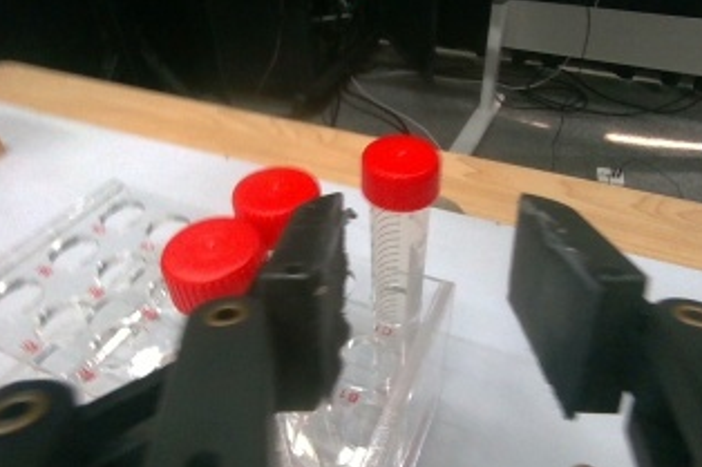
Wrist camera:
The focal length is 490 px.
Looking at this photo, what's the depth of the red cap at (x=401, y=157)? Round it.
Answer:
Approximately 5 inches.
